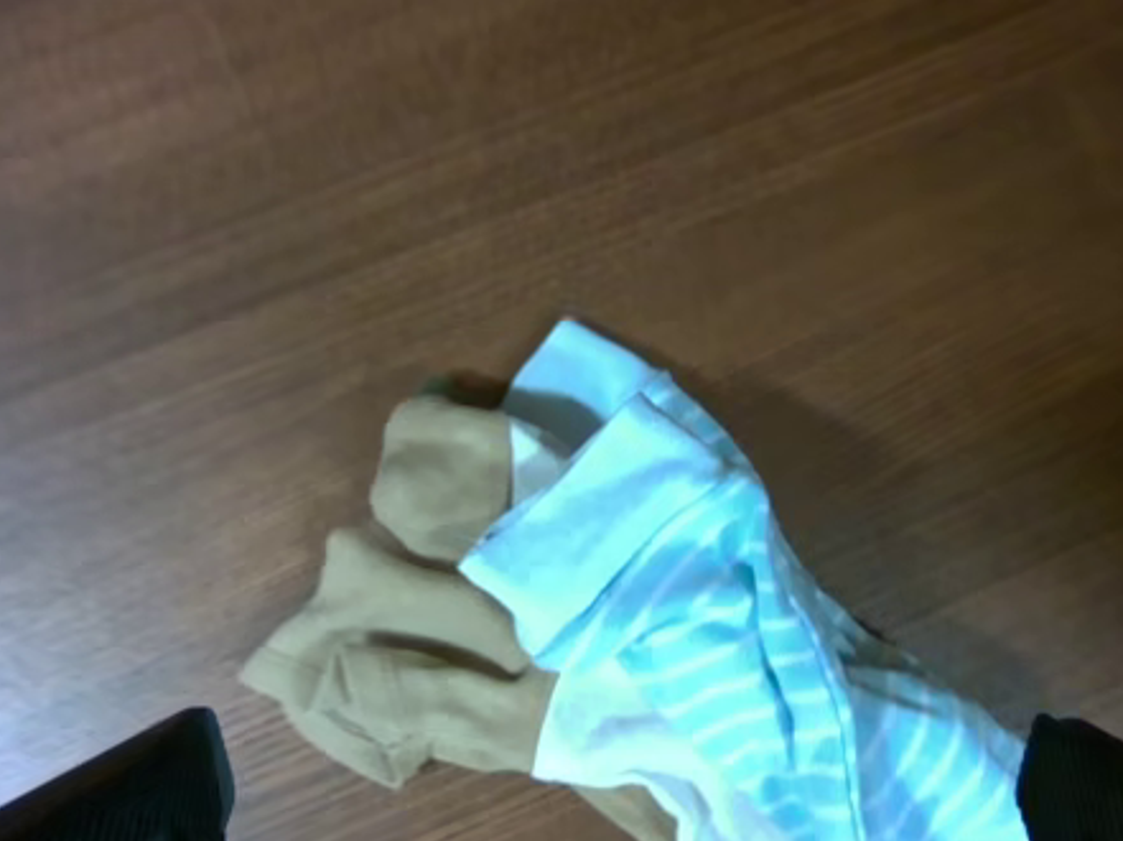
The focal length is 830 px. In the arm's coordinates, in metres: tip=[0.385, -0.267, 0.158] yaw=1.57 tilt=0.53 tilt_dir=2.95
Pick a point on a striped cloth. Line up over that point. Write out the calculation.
Striped cloth: at (648, 579)
Going straight down, the gripper lands at: (596, 630)
Gap right in the image: about 0.013 m
Gap up in the image: about 0.013 m
Image right, in the arm's axes = (cos(yaw), sin(yaw)) = (cos(1.57), sin(1.57)) = (0.001, 1.000)
Image up, in the arm's axes = (-sin(yaw), cos(yaw)) = (-1.000, 0.001)
Move = gap right * image right + gap up * image up = 0.013 * (0.001, 1.000) + 0.013 * (-1.000, 0.001) = (-0.013, 0.013) m
Goal = tip + move = (0.385, -0.267) + (-0.013, 0.013) = (0.372, -0.254) m
Distance to move = sqrt((-0.013)^2 + 0.013^2) = 0.018 m
Lined up before the move (within 0.02 m)? 0.018 < 0.02, so yes
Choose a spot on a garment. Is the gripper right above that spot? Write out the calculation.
Garment: at (393, 668)
Going straight down, the gripper lands at: (596, 630)
Gap right in the image: about -0.054 m
Gap up in the image: about -0.013 m
Image right, in the arm's axes = (cos(yaw), sin(yaw)) = (cos(1.57), sin(1.57)) = (0.001, 1.000)
Image up, in the arm's axes = (-sin(yaw), cos(yaw)) = (-1.000, 0.001)
Move = gap right * image right + gap up * image up = -0.054 * (0.001, 1.000) + (-0.013) * (-1.000, 0.001) = (0.013, -0.054) m
Goal = tip + move = (0.385, -0.267) + (0.013, -0.054) = (0.398, -0.321) m
Distance to move = sqrt(0.013^2 + (-0.054)^2) = 0.056 m
Lined up (within 0.02 m)? 0.056 >= 0.02, so no
